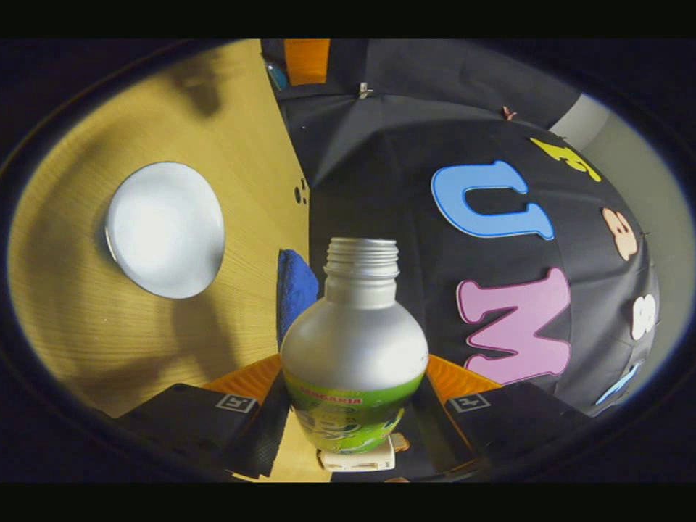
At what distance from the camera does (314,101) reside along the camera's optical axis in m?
0.492

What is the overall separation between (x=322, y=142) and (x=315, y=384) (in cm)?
62.5

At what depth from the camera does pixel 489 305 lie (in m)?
0.425

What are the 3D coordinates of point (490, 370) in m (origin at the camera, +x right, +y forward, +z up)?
(0.315, 0.381, -0.273)

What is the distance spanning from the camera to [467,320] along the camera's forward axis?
0.429m

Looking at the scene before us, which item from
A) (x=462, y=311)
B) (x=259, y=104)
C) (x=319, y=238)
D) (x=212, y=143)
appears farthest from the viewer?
(x=319, y=238)

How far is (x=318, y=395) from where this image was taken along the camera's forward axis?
80 mm

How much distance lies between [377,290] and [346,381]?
4.3cm

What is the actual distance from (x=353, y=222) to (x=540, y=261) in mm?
494

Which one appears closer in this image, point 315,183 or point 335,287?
point 335,287

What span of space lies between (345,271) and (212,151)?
25.0cm

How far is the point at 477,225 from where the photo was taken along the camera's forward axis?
47.1 cm

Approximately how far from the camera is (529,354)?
0.362 m

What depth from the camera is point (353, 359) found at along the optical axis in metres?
0.080

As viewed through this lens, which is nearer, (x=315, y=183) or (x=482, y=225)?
(x=482, y=225)

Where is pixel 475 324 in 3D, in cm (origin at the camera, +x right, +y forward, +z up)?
(27.6, 42.3, -15.3)

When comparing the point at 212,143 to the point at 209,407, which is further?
the point at 212,143

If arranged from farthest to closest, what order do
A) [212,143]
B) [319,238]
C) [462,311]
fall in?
1. [319,238]
2. [462,311]
3. [212,143]

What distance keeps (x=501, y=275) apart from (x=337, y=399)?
19.80 inches

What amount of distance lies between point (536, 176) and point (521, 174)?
0.052 metres

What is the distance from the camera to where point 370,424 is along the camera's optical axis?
8.5 cm

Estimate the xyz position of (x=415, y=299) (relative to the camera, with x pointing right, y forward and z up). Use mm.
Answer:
(147, 481, -94)

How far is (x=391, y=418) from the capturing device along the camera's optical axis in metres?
0.089
